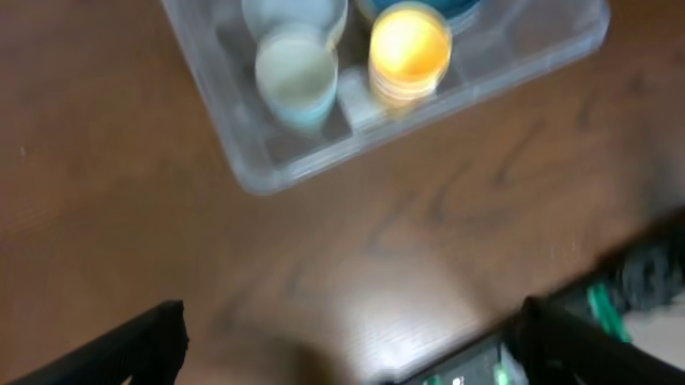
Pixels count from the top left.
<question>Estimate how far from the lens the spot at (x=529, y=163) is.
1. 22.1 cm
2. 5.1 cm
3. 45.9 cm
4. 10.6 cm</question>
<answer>3</answer>
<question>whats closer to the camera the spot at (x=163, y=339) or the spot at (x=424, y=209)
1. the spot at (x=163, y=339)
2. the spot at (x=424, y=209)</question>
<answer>1</answer>
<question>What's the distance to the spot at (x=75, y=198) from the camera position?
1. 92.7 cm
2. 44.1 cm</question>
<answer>2</answer>
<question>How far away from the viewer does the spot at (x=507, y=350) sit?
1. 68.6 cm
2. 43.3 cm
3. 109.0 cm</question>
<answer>2</answer>
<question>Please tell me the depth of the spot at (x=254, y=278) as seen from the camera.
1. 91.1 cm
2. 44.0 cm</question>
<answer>2</answer>
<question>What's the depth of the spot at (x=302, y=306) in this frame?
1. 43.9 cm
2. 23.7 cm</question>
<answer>1</answer>
